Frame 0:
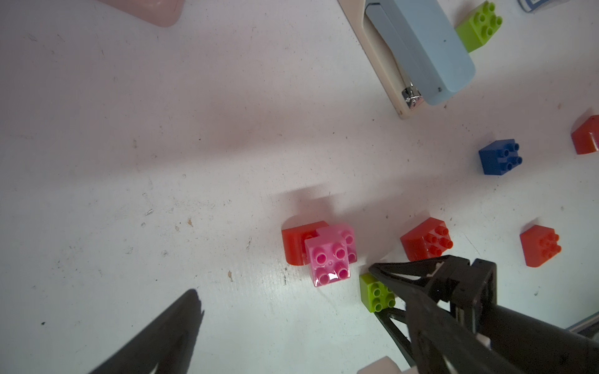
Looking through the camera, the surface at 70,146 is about 0.17 m away.
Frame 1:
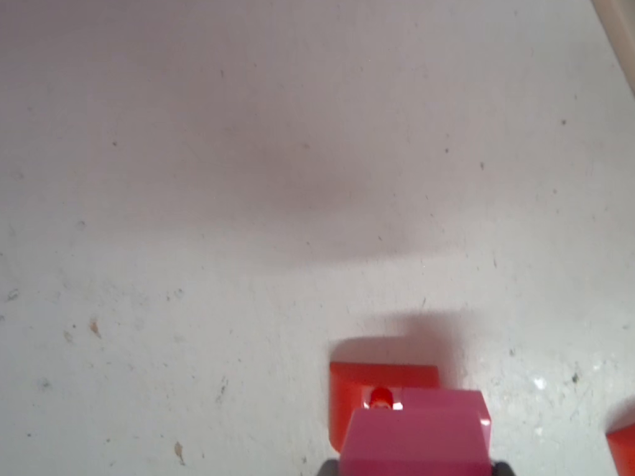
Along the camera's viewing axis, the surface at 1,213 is 0.20 m out.
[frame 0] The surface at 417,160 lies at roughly 0.24 m from the camera.
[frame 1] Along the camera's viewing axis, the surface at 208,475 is 0.20 m out.
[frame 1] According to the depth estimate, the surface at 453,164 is 0.16 m from the camera.
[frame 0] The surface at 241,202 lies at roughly 0.20 m from the camera.
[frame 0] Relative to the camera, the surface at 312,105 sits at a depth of 0.21 m.
